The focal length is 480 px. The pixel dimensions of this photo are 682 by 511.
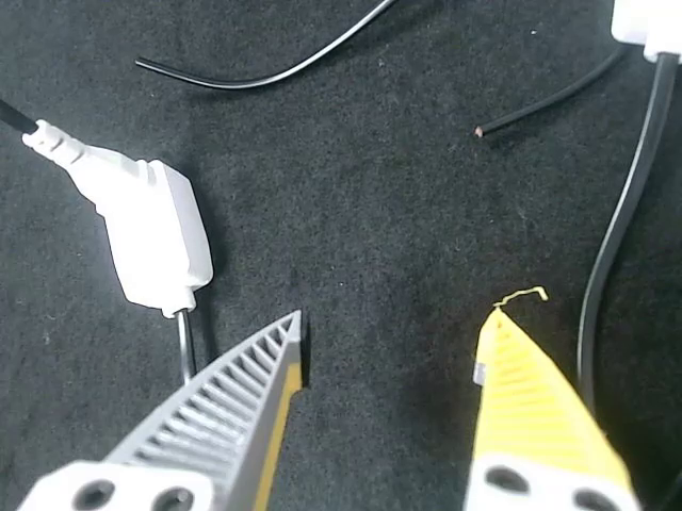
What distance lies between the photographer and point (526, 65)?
0.513ft

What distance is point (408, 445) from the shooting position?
141mm

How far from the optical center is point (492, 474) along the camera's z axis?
0.250ft

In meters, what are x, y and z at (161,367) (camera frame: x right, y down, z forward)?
(-0.061, 0.043, 0.178)

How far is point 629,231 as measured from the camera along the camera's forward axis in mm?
135

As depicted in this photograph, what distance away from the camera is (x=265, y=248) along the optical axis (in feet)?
0.569

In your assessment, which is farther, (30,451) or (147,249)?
(30,451)

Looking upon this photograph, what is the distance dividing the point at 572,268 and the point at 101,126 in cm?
19.8

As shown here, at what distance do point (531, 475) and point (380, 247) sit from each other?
0.303ft

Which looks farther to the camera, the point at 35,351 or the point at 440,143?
the point at 35,351

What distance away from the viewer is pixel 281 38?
194 millimetres

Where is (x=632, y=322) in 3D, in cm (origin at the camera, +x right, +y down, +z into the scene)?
(8.1, 1.9, 12.9)

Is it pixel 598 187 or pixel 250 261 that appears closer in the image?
pixel 598 187

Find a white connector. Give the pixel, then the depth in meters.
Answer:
(161, 240), 0.167 meters

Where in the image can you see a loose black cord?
[629,203]

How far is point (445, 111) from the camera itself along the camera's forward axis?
6.38 inches

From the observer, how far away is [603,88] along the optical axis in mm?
146

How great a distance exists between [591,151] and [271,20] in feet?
0.432

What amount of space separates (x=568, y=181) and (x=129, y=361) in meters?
0.163
